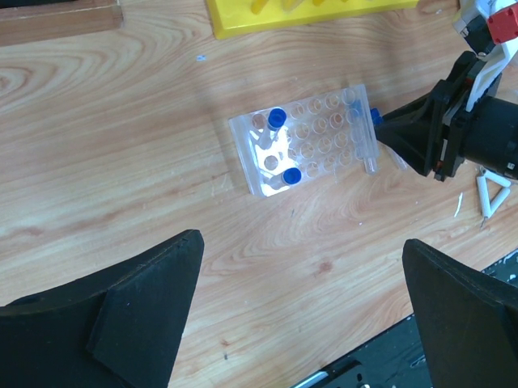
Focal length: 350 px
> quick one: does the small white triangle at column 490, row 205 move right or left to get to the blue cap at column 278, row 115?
left
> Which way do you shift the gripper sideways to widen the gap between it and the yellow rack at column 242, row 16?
right
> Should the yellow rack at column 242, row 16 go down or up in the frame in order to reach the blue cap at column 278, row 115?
down
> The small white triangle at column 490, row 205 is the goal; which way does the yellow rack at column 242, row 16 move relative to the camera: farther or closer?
farther
